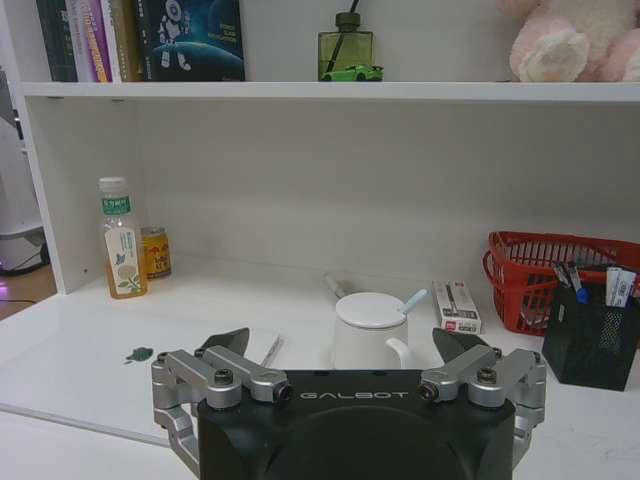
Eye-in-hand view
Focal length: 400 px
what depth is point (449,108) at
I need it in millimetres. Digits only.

656

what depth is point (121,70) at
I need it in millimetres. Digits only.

571

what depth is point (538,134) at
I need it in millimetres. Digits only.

639

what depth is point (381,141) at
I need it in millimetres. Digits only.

701

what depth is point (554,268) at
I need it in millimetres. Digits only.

504

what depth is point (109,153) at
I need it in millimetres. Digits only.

743

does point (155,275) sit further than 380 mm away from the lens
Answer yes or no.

Yes.

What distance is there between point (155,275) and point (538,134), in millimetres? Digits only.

719

